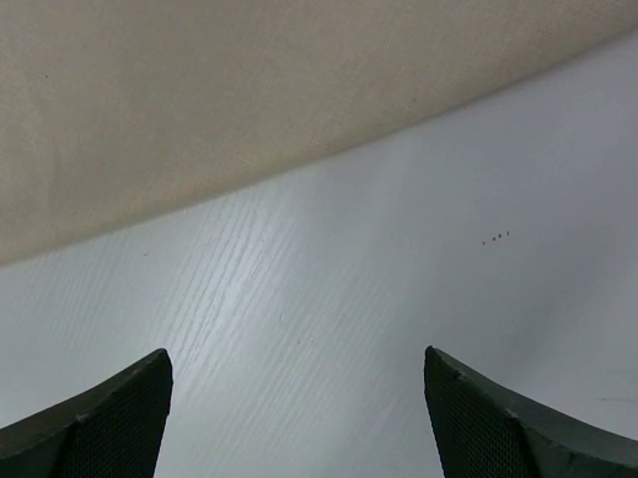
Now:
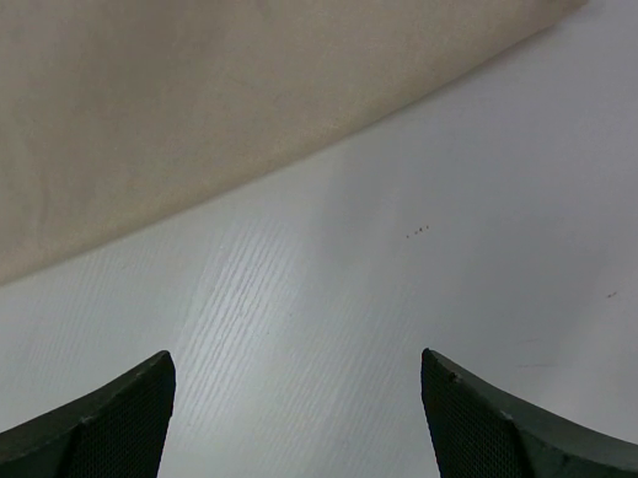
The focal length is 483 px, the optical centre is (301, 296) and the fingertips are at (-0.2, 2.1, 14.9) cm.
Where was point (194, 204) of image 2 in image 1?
[233, 187]
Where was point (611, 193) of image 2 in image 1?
out of view
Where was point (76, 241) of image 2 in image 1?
[93, 221]
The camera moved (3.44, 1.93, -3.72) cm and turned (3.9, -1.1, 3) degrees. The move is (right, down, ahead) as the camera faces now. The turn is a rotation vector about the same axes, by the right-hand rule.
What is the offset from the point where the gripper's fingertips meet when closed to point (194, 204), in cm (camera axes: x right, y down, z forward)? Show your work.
In image 1: (233, 187)
Lens distortion: small
Without the rotation = (233, 187) rotated by (-3.9, 1.1, -3) degrees = (239, 225)
Disparity in x = 239 - 194 = 45 px
Pixels from centre = 239 - 301 = -62 px
Depth = (focal length · move right - pixels from centre · move ahead) / disparity = (483 · 3.44 - (-62) · (-3.72)) / 45 = (1661.52 - 230.64) / 45 = 1430.88 / 45 = 31.8 cm
Right of the camera = (x - centre x) · depth / focal length = (194 - 301) · 31.8 / 483 = -7.0 cm
Down from the camera = (y - centre y) · depth / focal length = (204 - 296) · 31.8 / 483 = -6.1 cm
Offset = (right, down, depth) - fingertips = (-7.0, -6.1, 31.8) - (-0.2, 2.1, 14.9) = (-6.8, -8.2, 16.9) cm
Between the fingers? no
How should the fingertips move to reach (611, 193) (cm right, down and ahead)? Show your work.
In image 1: out of view, so can't triangulate
Estimated depth ≈ 25.1 cm
Right of the camera ≈ 16.4 cm
Down from the camera ≈ -5.4 cm
Offset = (right, down, depth) - fingertips = (16.4, -5.4, 25.1) - (-0.2, 2.1, 14.9) = (16.6, -7.5, 10.2) cm
Between the fingers? no
